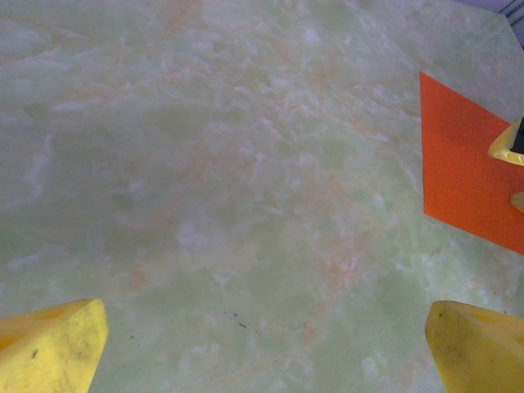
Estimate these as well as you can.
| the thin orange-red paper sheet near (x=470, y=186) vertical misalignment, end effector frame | 9 cm down |
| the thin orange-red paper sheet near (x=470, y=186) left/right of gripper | right |
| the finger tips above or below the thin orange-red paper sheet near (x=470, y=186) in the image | below |
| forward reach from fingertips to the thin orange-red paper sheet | 26 cm |
